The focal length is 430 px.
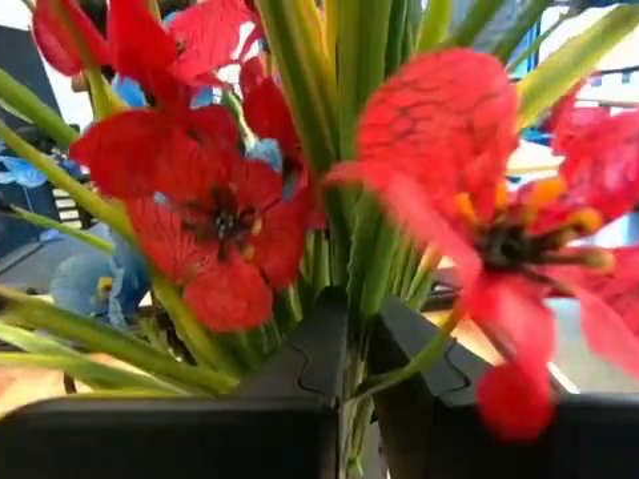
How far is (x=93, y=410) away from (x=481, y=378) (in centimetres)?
5.0

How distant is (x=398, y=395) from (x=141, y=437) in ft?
0.17

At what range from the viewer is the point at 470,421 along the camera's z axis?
2.00 inches

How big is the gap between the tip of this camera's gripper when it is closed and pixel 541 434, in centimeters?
7.2

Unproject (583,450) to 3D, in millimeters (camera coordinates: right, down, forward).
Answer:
(22, 17, 35)

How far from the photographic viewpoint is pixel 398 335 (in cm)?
7.8

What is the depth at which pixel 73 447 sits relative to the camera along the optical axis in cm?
3.4

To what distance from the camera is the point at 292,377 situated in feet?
0.21

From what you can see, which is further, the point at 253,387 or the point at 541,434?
the point at 253,387

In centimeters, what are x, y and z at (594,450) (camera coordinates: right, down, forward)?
(2.3, 1.7, 3.5)

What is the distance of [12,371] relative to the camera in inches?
19.93

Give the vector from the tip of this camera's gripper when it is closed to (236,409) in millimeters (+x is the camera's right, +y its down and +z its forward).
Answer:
(-18, -4, -75)

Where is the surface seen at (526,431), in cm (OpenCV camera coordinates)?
(1.9, 1.8, 3.9)

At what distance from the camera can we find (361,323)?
10.0 cm

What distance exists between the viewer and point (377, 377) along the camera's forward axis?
0.299ft

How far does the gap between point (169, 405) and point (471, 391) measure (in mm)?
41

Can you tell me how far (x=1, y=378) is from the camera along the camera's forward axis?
0.50 metres

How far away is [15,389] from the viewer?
1.562ft

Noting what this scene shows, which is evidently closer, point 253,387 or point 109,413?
point 109,413
